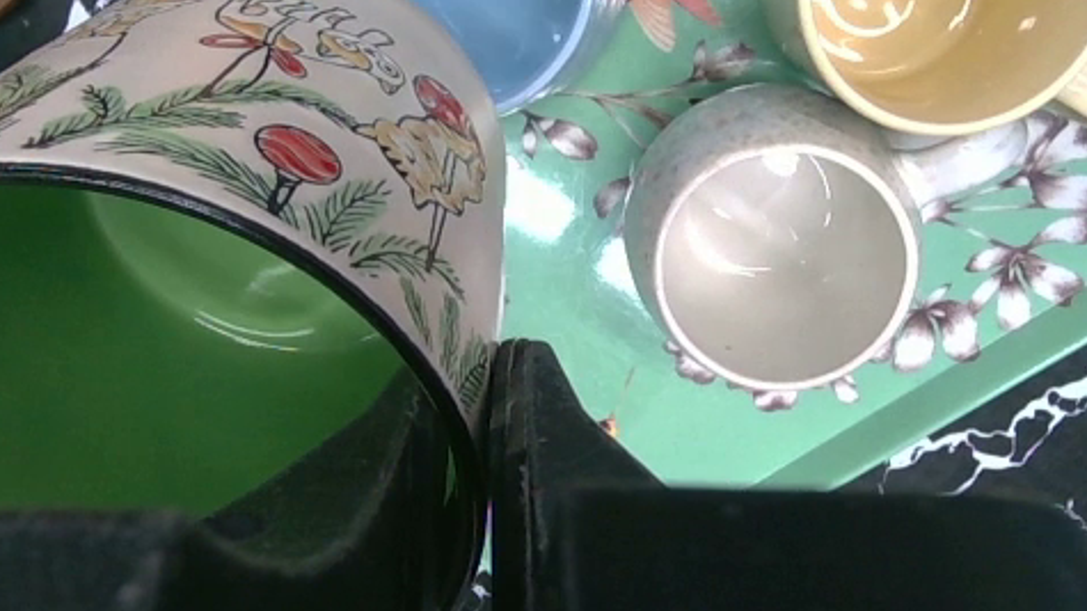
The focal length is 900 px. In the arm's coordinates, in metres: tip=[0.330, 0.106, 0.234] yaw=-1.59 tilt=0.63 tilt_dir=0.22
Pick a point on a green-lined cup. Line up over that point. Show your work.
Green-lined cup: pixel (90, 362)
Where the gripper would land: (584, 155)
Gap right in the image ≈ -0.079 m
Gap up in the image ≈ -0.012 m
Image right, in the arm's axes = (cos(yaw), sin(yaw)) = (cos(-1.59), sin(-1.59)) = (-0.019, -1.000)
Image up, in the arm's axes = (-sin(yaw), cos(yaw)) = (1.000, -0.019)
Move = gap right × image right + gap up × image up = -0.079 × (-0.019, -1.000) + (-0.012) × (1.000, -0.019) = (-0.010, 0.079) m
Goal = tip + move = (0.330, 0.106) + (-0.010, 0.079) = (0.320, 0.185) m
Length of the move = √((-0.010)² + 0.079²) = 0.080 m
Already lined up (within 0.02 m)? 0.080 ≥ 0.02, so no
